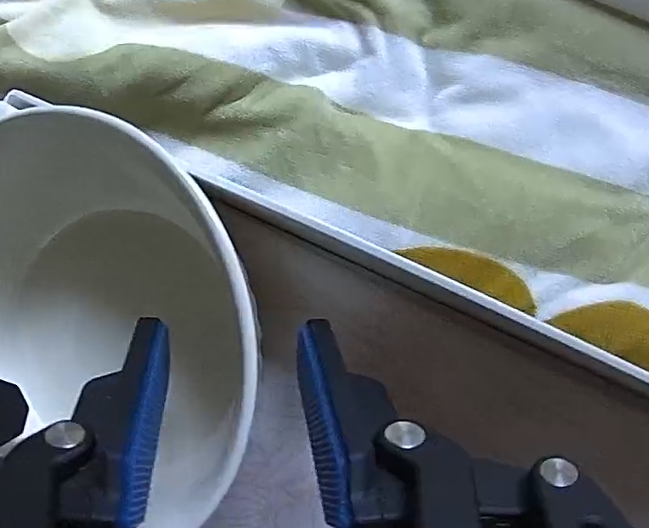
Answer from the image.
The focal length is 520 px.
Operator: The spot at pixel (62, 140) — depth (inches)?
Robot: Estimated at 4.6 inches.
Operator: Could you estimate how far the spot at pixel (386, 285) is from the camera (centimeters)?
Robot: It's 13.2 centimeters away.
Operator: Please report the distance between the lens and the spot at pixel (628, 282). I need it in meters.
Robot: Maybe 0.285 meters.
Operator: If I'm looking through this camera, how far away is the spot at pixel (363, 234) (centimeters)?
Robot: The spot at pixel (363, 234) sits about 30.8 centimeters away.
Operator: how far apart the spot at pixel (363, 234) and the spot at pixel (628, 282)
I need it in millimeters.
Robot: It's about 171 millimeters.
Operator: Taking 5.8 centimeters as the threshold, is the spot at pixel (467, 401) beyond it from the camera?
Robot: Yes.
